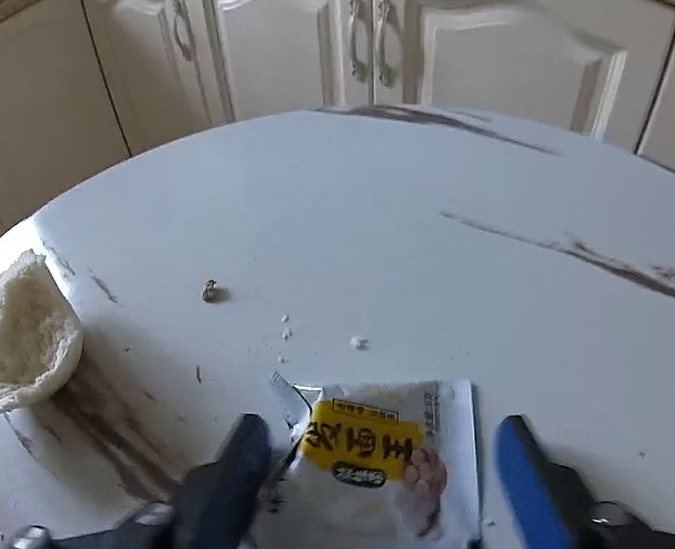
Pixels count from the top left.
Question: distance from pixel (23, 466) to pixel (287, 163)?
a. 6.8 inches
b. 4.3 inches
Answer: a

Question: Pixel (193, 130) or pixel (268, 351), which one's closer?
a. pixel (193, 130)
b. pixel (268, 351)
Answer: b

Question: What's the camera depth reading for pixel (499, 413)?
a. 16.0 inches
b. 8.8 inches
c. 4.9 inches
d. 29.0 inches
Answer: c

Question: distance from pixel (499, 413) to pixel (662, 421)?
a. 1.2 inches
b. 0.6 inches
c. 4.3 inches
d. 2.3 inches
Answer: d

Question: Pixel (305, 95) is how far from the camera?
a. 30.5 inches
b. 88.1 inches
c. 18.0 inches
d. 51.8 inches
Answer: a

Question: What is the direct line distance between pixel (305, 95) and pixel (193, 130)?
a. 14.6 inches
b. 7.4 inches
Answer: a

